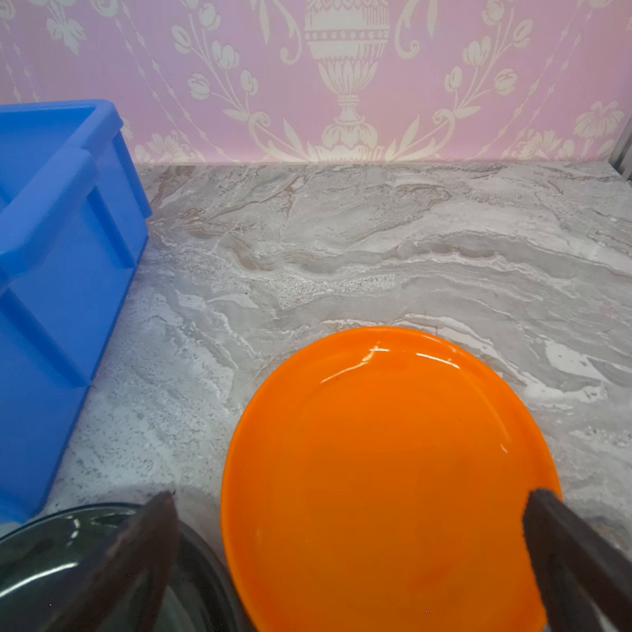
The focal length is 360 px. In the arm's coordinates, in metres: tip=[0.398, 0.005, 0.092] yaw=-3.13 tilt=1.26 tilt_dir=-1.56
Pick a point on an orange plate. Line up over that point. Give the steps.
Orange plate: pixel (388, 438)
Where the gripper would land: (349, 578)
Error right in the image: about 0.021 m
Error up in the image: about 0.056 m
Image right, in the arm's axes = (cos(yaw), sin(yaw)) = (cos(-3.13), sin(-3.13)) = (-1.000, -0.012)
Image up, in the arm's axes = (-sin(yaw), cos(yaw)) = (0.012, -1.000)
Move = error right * image right + error up * image up = 0.021 * (-1.000, -0.012) + 0.056 * (0.012, -1.000) = (-0.020, -0.056) m
Goal = tip + move = (0.398, 0.005) + (-0.020, -0.056) = (0.378, -0.051) m
Length of the move = sqrt((-0.020)^2 + (-0.056)^2) = 0.059 m
Lined up to begin with (within 0.02 m)? 0.059 >= 0.02, so no
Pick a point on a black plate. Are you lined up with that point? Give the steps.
Black plate: pixel (32, 559)
Where the gripper would land: (349, 578)
Error right in the image: about -0.130 m
Error up in the image: about 0.006 m
Image right, in the arm's axes = (cos(yaw), sin(yaw)) = (cos(-3.13), sin(-3.13)) = (-1.000, -0.012)
Image up, in the arm's axes = (-sin(yaw), cos(yaw)) = (0.012, -1.000)
Move = error right * image right + error up * image up = -0.130 * (-1.000, -0.012) + 0.006 * (0.012, -1.000) = (0.130, -0.004) m
Goal = tip + move = (0.398, 0.005) + (0.130, -0.004) = (0.528, 0.001) m
Length of the move = sqrt(0.130^2 + (-0.004)^2) = 0.130 m
Lined up (within 0.02 m)? 0.130 >= 0.02, so no
